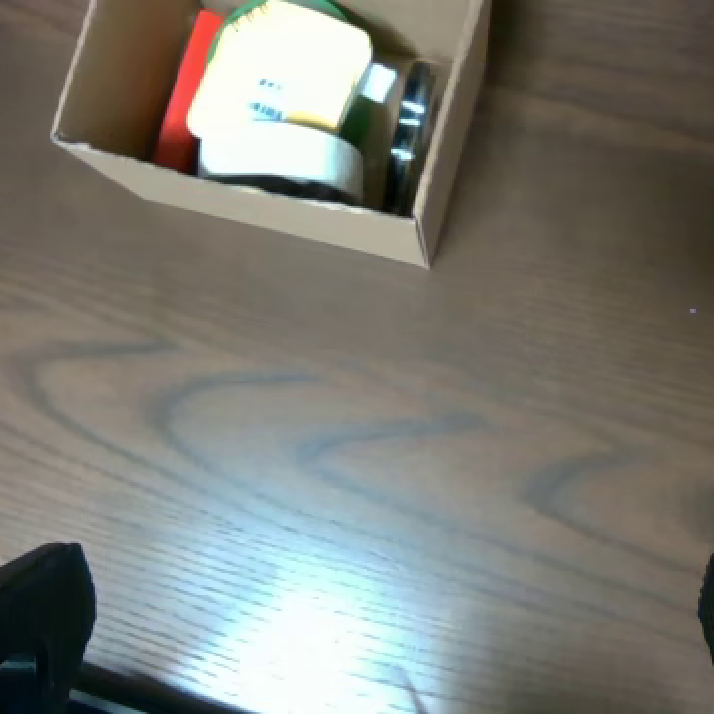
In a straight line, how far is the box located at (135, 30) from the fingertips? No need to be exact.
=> Roughly 36 cm.
